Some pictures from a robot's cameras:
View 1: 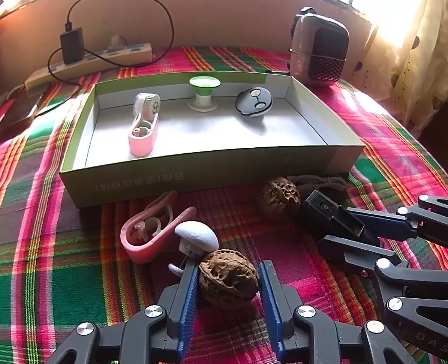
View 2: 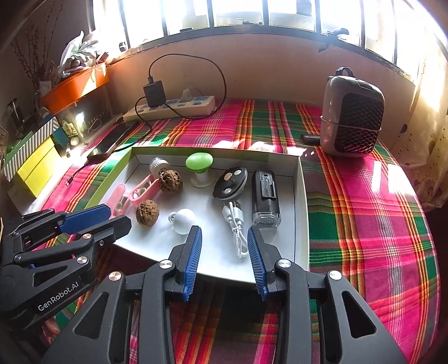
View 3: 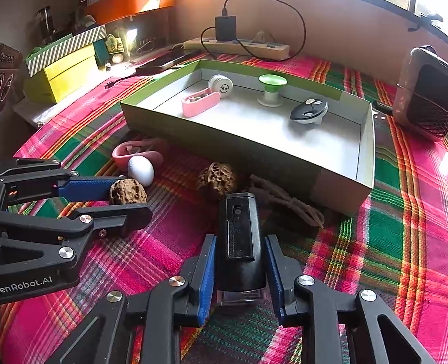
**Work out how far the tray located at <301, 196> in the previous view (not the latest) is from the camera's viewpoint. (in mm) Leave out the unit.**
159

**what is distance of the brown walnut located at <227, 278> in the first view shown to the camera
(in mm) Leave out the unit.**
99

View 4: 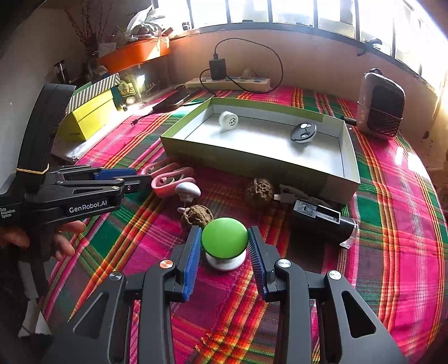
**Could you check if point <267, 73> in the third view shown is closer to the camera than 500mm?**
yes

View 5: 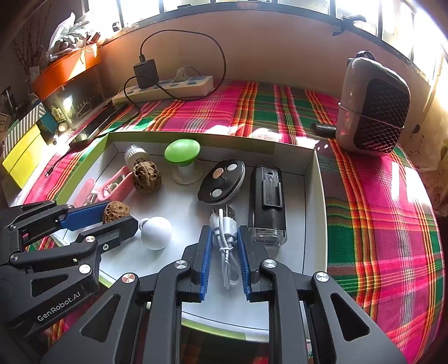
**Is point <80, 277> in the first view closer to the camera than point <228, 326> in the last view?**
no

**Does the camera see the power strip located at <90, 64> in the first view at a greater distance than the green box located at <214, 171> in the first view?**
yes

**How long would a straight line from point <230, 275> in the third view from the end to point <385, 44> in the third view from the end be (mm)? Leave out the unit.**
554

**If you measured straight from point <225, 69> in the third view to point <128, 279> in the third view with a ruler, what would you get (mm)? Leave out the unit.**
268

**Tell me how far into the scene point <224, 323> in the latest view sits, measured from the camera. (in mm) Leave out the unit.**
88

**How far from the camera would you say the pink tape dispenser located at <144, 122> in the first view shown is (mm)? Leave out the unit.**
195

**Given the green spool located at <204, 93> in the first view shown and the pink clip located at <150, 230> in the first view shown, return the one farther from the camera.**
green spool

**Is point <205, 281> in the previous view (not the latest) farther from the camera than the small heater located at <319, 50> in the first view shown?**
no

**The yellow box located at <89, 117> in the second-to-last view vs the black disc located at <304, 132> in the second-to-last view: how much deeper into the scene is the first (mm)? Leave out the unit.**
118

